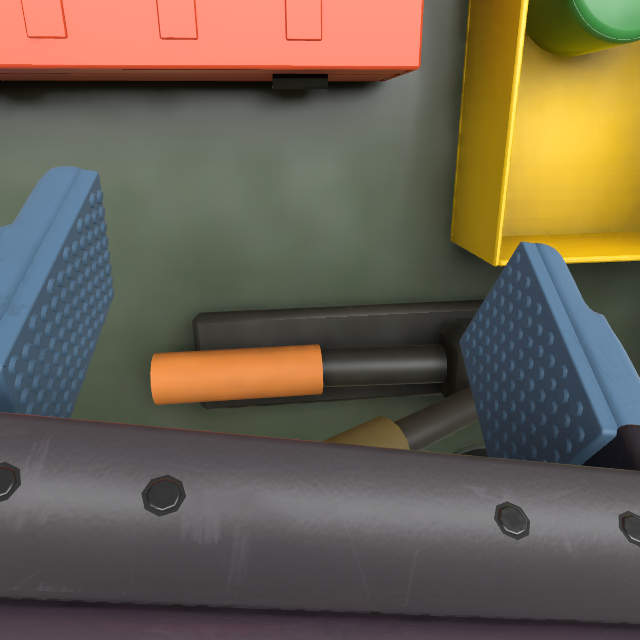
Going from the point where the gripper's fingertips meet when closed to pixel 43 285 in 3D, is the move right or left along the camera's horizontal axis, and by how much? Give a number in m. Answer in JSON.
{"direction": "left", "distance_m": 0.043}

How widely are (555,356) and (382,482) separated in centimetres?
5.7

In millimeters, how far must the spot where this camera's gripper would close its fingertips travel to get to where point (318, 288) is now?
174

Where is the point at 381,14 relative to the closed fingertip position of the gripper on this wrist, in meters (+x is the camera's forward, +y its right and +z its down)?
(0.076, 0.027, -0.108)

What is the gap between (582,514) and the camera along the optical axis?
2.74 inches

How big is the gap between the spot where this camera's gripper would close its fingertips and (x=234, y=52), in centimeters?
12.2

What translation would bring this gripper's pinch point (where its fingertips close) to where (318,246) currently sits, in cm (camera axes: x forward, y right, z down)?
(16.6, 0.2, -2.9)

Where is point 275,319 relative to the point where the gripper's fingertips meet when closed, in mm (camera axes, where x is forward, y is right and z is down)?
(166, -22, 12)

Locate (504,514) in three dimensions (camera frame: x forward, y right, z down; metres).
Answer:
(0.067, 0.023, 0.025)

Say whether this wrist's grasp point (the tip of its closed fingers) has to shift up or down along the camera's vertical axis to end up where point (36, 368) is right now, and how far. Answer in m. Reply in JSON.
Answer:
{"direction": "down", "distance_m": 0.021}

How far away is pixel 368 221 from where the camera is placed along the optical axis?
0.969 feet

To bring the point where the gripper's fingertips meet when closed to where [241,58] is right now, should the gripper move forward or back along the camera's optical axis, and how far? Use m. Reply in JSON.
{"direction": "forward", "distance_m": 0.076}

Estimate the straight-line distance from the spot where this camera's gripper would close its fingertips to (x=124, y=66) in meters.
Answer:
0.133

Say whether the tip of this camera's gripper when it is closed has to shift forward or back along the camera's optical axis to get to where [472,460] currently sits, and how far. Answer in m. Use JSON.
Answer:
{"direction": "back", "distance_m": 0.059}

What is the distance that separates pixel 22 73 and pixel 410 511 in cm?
24.2

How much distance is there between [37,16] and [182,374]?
16.5cm

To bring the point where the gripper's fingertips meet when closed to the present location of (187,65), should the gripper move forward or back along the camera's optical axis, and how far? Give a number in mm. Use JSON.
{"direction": "forward", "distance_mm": 75}

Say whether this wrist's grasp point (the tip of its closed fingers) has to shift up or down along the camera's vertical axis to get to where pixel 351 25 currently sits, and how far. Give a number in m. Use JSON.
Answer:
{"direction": "up", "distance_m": 0.103}

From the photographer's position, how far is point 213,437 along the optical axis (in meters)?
0.066

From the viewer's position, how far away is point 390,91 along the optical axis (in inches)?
10.76
